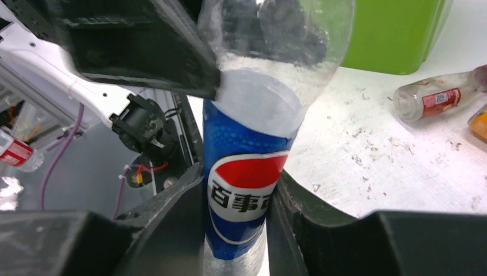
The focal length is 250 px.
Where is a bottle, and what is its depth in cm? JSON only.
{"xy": [425, 98], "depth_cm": 35.4}
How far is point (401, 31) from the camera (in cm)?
40.0
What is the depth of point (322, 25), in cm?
7.5
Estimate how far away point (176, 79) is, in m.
0.088
